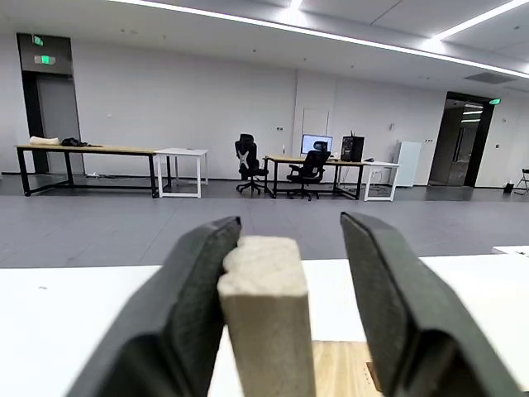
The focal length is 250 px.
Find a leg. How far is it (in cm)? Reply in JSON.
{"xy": [266, 332], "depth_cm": 7.3}
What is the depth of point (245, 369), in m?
0.078
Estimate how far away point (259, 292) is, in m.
0.069
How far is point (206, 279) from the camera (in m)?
0.068
